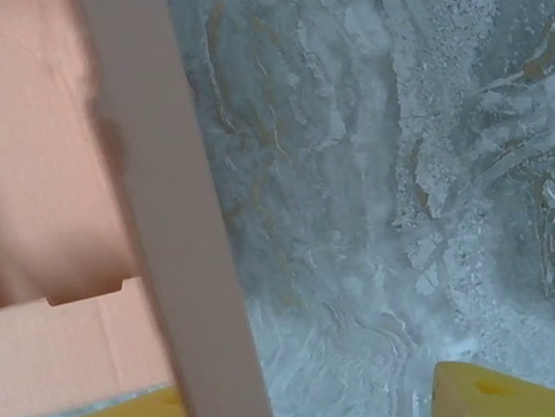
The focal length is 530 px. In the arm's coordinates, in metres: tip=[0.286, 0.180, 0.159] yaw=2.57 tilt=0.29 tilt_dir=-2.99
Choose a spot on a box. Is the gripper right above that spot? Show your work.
Box: pixel (24, 291)
Going straight down, the gripper lands at: (264, 191)
Gap right in the picture ≈ -0.104 m
Gap up in the picture ≈ -0.038 m
Picture right, in the arm's axes = (cos(yaw), sin(yaw)) = (cos(2.57), sin(2.57)) = (-0.841, 0.541)
Picture up, in the arm's axes = (-sin(yaw), cos(yaw)) = (-0.541, -0.841)
Move = gap right × picture right + gap up × picture up = -0.104 × (-0.841, 0.541) + (-0.038) × (-0.541, -0.841) = (0.108, -0.024) m
New position = tip + move = (0.286, 0.180) + (0.108, -0.024) = (0.394, 0.156) m
Distance to move = √(0.108² + (-0.024)²) = 0.111 m
Lined up (within 0.02 m)? 0.111 ≥ 0.02, so no
